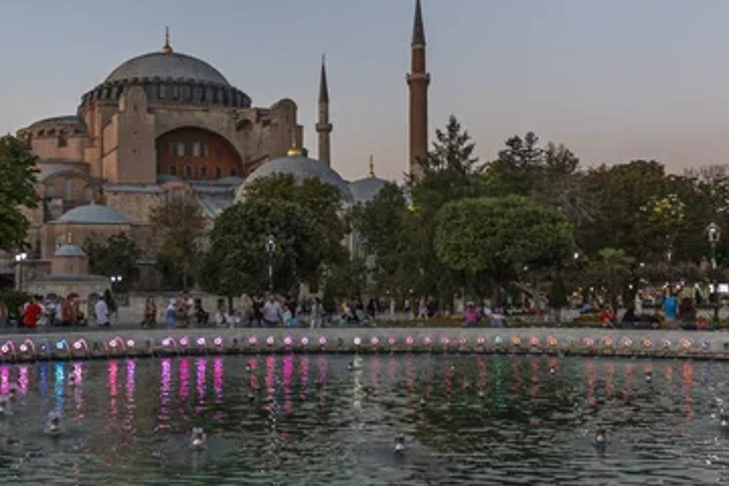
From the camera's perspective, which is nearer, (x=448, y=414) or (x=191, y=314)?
(x=448, y=414)

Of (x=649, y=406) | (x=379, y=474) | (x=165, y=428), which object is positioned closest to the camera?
(x=379, y=474)

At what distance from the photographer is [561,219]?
34343 mm

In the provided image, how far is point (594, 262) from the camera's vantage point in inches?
1692

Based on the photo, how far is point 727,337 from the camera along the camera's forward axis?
22.2 m

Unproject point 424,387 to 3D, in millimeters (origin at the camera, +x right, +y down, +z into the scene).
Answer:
(872, 2129, 16967)

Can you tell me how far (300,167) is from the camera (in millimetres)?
65514

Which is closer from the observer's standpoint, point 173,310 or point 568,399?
point 568,399

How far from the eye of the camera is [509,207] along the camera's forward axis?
32959mm

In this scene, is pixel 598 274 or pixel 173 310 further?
pixel 598 274

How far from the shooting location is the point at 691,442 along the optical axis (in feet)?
38.2

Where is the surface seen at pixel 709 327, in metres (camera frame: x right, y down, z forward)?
(7.16, 1.73, 24.26)

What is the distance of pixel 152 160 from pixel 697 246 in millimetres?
32208

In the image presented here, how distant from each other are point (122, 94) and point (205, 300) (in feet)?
89.6

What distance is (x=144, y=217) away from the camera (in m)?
64.1

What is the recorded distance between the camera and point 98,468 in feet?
32.5

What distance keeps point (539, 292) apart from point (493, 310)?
7649mm

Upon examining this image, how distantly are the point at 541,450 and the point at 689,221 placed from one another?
136 feet

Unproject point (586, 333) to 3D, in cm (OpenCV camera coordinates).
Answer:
(451, 183, 2367)

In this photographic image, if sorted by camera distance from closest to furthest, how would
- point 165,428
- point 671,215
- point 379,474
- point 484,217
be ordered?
point 379,474 → point 165,428 → point 484,217 → point 671,215

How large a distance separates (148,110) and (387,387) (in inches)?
2250

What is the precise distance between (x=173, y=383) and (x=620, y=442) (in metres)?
8.10

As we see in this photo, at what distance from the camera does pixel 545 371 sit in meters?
19.8
